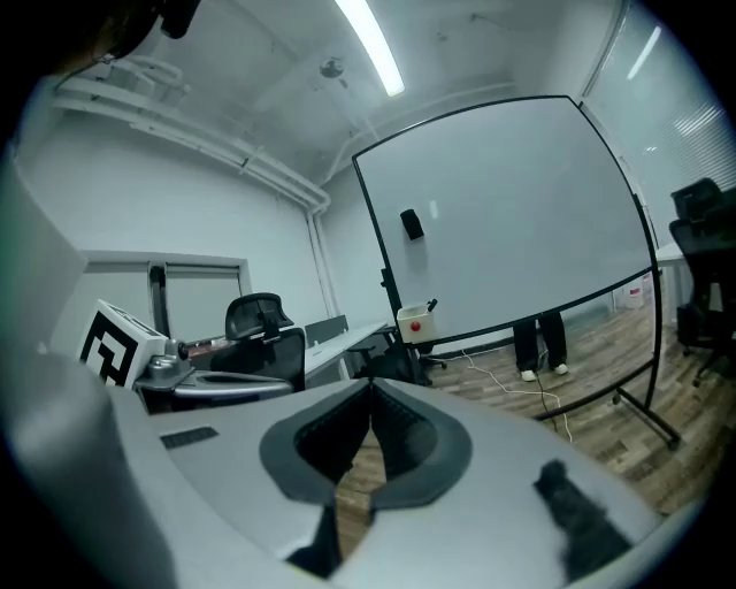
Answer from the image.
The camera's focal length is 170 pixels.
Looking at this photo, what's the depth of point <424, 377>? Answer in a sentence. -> Point <424, 377> is at a depth of 1.87 m.
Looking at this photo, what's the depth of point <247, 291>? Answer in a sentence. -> The distance from the camera to point <247, 291> is 1.51 m.
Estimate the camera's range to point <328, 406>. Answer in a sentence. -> Point <328, 406> lies at roughly 0.07 m from the camera.
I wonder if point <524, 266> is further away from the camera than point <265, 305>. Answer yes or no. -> no
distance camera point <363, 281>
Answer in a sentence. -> In this image, the depth of point <363, 281> is roughly 2.51 m.
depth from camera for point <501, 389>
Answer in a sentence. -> Looking through the camera, point <501, 389> is about 1.24 m away.
